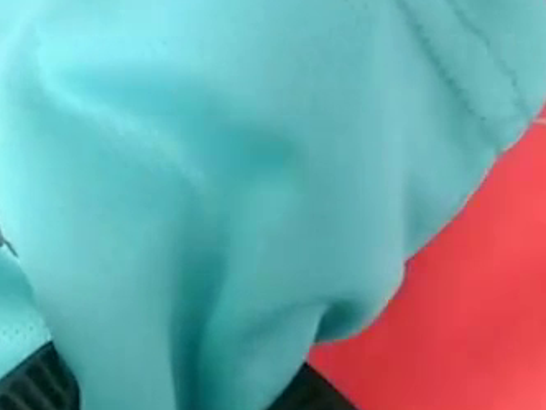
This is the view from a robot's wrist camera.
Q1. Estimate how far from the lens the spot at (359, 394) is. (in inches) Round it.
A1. 9 inches

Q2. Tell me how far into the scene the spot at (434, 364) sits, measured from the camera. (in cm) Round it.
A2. 23 centimetres

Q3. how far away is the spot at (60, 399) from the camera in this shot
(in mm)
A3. 107 millimetres

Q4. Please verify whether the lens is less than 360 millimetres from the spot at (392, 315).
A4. yes

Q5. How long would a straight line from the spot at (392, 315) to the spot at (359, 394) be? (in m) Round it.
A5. 0.03 metres

